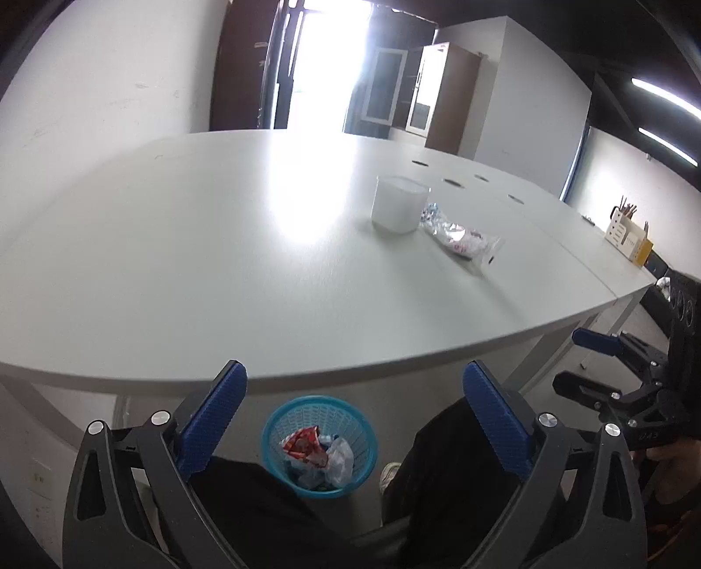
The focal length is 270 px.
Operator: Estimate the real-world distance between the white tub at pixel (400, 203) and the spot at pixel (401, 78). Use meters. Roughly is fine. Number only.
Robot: 3.20
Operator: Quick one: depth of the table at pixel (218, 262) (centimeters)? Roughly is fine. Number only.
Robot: 22
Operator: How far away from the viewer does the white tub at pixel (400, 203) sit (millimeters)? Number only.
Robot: 308
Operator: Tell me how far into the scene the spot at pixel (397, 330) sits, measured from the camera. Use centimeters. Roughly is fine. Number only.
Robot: 20
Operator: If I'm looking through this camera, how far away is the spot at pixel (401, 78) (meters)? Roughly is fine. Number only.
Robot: 2.39
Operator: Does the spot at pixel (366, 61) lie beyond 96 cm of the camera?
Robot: yep
